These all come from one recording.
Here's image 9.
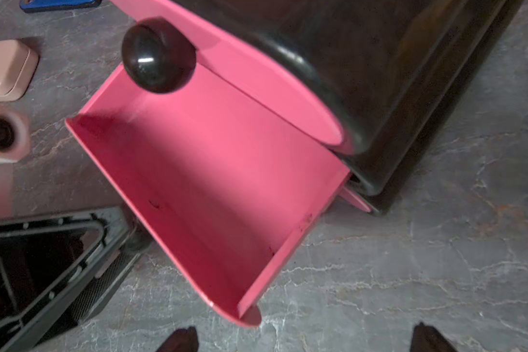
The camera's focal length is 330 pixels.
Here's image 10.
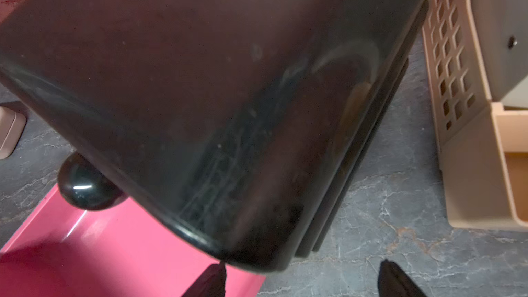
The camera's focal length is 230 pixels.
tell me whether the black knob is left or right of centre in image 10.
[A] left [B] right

A

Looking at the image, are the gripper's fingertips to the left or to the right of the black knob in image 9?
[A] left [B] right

B

